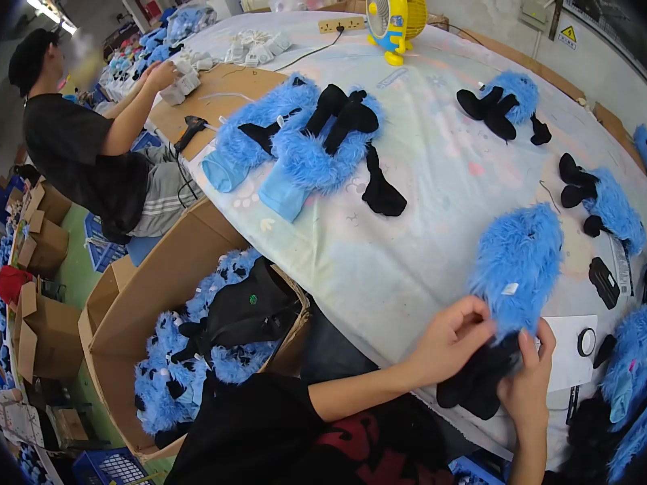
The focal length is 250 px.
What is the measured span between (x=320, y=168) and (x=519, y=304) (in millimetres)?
308

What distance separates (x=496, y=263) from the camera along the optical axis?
21.0 centimetres

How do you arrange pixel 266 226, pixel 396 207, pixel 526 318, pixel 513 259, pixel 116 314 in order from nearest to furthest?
pixel 526 318 < pixel 513 259 < pixel 396 207 < pixel 266 226 < pixel 116 314

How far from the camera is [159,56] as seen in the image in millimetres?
945

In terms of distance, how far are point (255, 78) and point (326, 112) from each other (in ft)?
1.32

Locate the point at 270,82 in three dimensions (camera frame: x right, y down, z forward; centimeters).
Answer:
(-14.3, -43.0, 55.6)

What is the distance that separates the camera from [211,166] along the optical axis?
43.3 centimetres

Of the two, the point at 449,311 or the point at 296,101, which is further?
the point at 296,101

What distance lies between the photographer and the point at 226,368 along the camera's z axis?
0.45 meters

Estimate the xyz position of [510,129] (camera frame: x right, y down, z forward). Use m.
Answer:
(0.378, -0.228, 0.357)

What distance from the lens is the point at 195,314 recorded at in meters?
0.67

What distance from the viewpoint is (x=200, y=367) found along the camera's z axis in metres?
0.49

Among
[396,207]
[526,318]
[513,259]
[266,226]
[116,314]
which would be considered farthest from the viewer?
[116,314]

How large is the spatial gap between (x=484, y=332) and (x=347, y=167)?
0.31 metres

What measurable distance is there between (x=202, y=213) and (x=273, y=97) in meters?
0.33

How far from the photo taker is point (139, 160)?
2.008ft

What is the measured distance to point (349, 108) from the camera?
35.1 centimetres

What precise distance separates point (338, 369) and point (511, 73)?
823 millimetres

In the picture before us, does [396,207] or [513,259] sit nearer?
[513,259]

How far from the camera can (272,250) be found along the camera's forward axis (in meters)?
0.39

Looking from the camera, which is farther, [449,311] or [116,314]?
[116,314]

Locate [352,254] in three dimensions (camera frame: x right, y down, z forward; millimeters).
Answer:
(39, 17, 340)

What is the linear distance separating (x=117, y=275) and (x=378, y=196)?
3.871 feet
